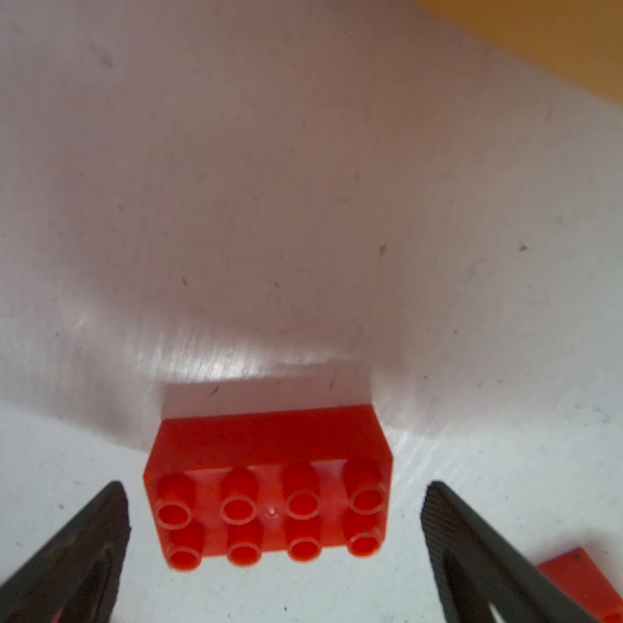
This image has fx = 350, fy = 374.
<question>depth from camera for the red brick at (x=260, y=442)
A rough figure will do. Answer in a sentence.</question>
<answer>The red brick at (x=260, y=442) sits 0.10 m from the camera.</answer>
<question>Need the red brick at (x=260, y=442)'s length. A rough figure will do. Answer in a sentence.</question>
<answer>The length of the red brick at (x=260, y=442) is about 0.06 m.</answer>
